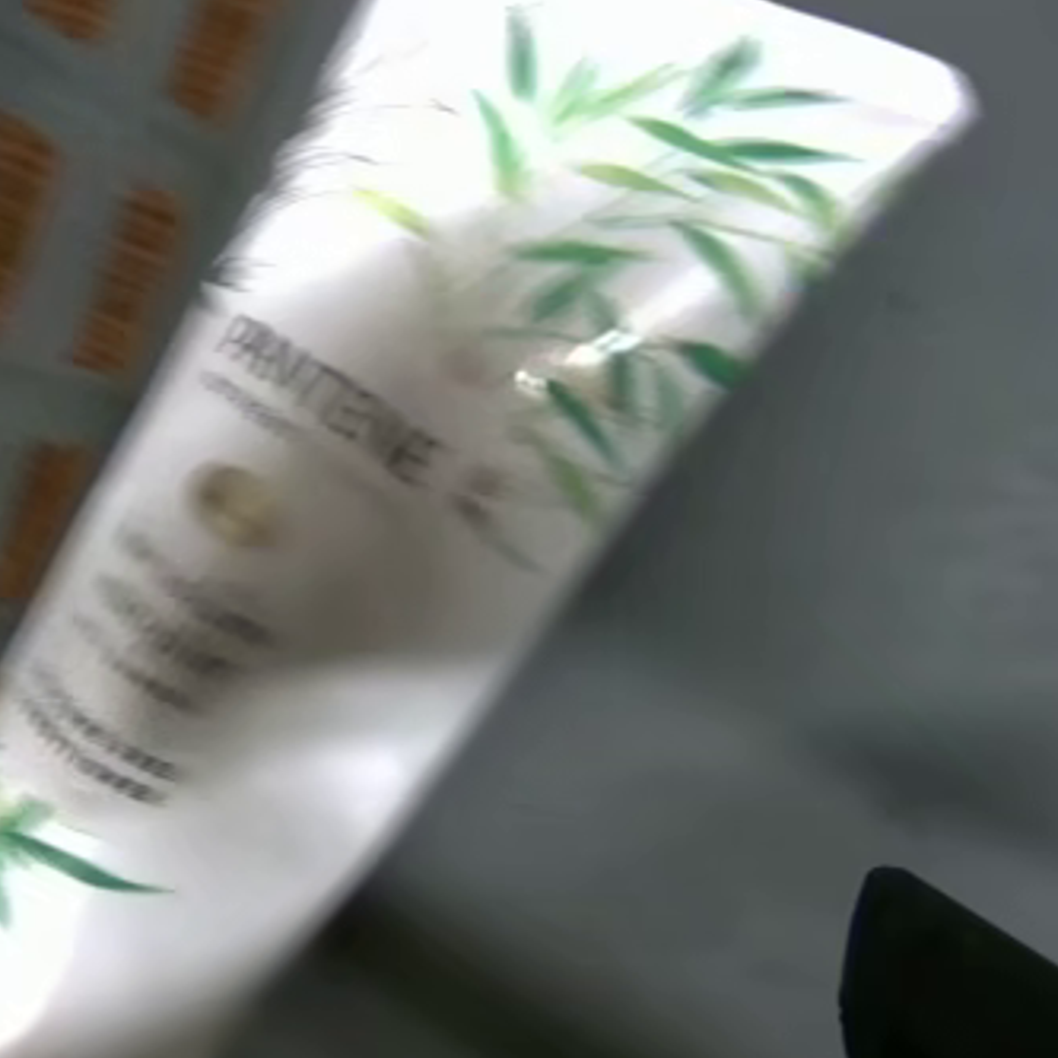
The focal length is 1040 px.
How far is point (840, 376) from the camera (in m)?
0.126
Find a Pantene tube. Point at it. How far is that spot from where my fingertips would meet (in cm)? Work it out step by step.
Where the fingertips would meet: pixel (373, 928), depth ≈ 9.5 cm
Pantene tube: pixel (592, 163), depth ≈ 11.7 cm
Ahead = object depth − fingertip depth = 11.7 − 9.5 = 2.2 cm
Right of the fingertips ≈ 2.5 cm
Down from the fingertips ≈ -7.9 cm
Straight-line distance = √(ahead² + right² + down²) = √(2.2² + 2.5² + (-7.9)²) = 8.6 cm
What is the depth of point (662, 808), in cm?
13.6
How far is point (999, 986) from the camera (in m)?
0.070
